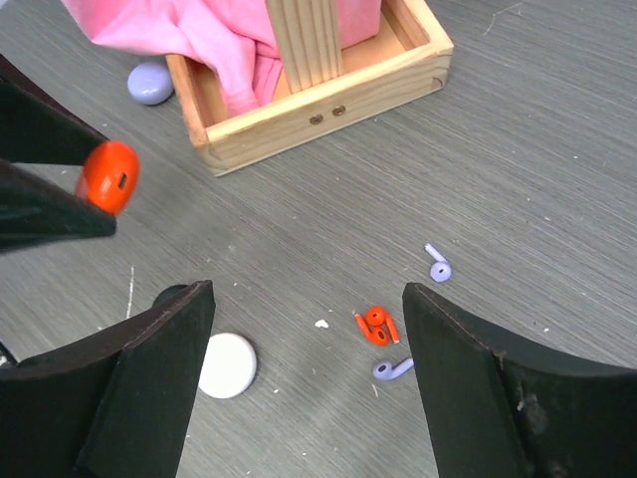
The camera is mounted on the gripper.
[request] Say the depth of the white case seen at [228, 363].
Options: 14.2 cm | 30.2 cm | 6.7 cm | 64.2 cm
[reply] 30.2 cm
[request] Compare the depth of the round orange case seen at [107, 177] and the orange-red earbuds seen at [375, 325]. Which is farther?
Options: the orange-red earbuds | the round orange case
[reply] the orange-red earbuds
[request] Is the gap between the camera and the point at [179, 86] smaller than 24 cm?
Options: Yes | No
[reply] No
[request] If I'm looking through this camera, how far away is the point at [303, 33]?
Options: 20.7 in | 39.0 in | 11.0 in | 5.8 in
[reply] 11.0 in
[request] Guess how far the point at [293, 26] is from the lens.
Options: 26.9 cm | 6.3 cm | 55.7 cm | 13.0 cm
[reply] 26.9 cm
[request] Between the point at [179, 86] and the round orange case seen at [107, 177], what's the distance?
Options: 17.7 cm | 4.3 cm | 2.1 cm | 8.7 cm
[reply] 17.7 cm
